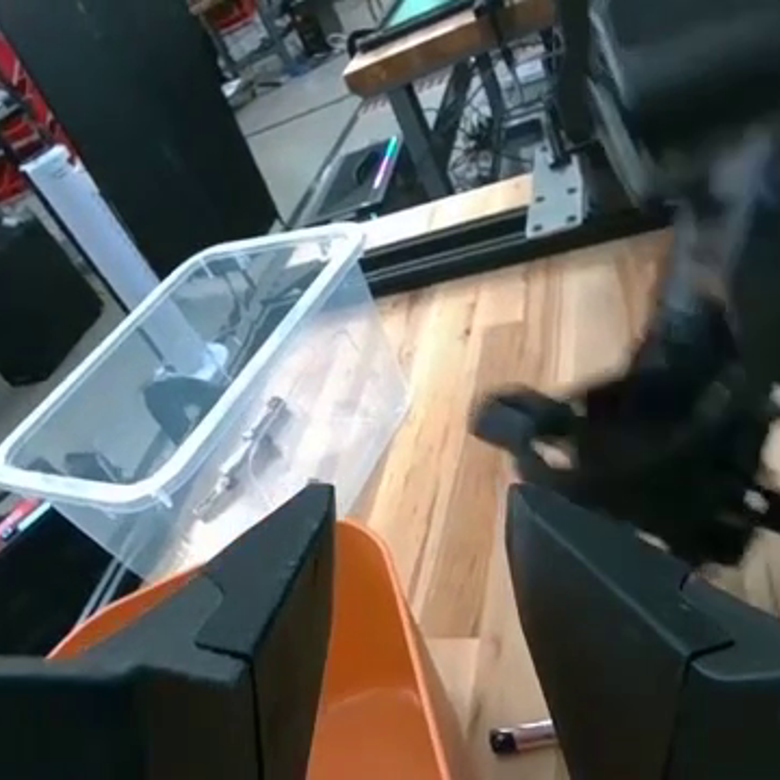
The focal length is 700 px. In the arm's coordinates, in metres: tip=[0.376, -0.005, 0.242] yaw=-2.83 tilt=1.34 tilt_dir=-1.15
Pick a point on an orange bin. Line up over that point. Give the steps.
Orange bin: at (388, 735)
Where the gripper would land: below the picture
Offset right in the picture: about -0.113 m
Offset up in the picture: about 0.119 m
Picture right, in the arm's axes = (cos(yaw), sin(yaw)) = (cos(-2.83), sin(-2.83)) = (-0.952, -0.307)
Picture up, in the arm's axes = (-sin(yaw), cos(yaw)) = (0.307, -0.952)
Move = offset right * picture right + offset up * picture up = -0.113 * (-0.952, -0.307) + 0.119 * (0.307, -0.952) = (0.144, -0.079) m
Goal = tip + move = (0.376, -0.005) + (0.144, -0.079) = (0.520, -0.084) m
Length of the move = sqrt(0.144^2 + (-0.079)^2) = 0.164 m
Lined up before moving (within 0.02 m)? 0.164 >= 0.02, so no
